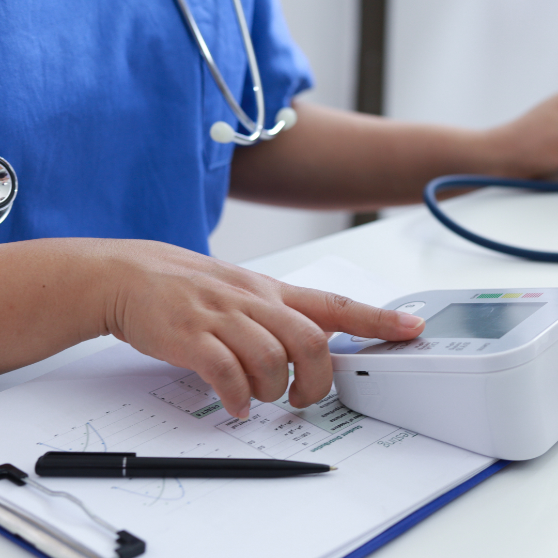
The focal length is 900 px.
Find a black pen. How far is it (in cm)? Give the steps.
Pixel: (166, 467)
Edges: (35, 464), (335, 467)
Apparent size = sqrt((335 - 35)^2 + (467 - 464)^2) = 300 px
Real size: about 13.2 cm
Distance = focal length * real size / apparent size = 900 * 13.2 / 300 = 39.6 cm
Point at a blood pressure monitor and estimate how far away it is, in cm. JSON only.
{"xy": [477, 369], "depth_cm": 40.2}
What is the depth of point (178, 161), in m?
0.682
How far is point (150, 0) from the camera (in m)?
0.638
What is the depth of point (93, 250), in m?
0.460
